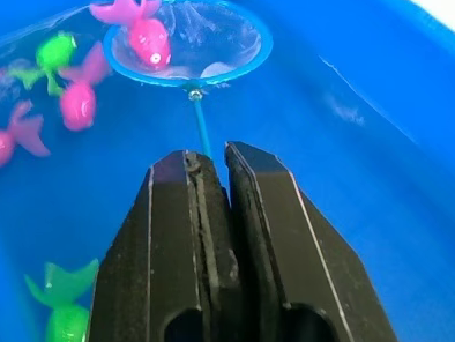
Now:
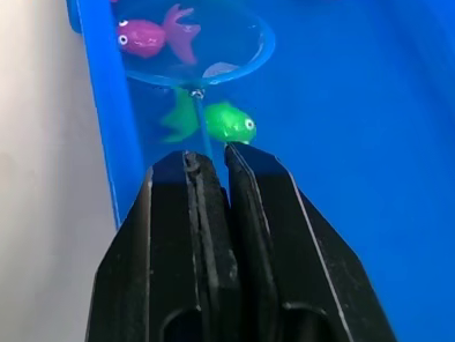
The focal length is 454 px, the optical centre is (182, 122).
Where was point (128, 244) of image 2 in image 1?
on the gripper
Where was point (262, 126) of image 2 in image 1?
hidden
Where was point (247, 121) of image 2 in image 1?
hidden
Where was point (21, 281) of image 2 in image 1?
out of view
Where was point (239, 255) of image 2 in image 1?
on the gripper
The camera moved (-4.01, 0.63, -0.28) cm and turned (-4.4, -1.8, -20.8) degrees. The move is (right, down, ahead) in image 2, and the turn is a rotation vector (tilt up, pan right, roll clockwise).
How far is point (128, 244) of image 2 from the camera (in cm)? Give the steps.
Match in image 1: it moves with the camera, so can't triangulate
Estimated depth ≈ 6.4 cm
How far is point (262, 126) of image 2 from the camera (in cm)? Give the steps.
Match in image 1: hidden, so can't triangulate
Estimated depth ≈ 19.1 cm
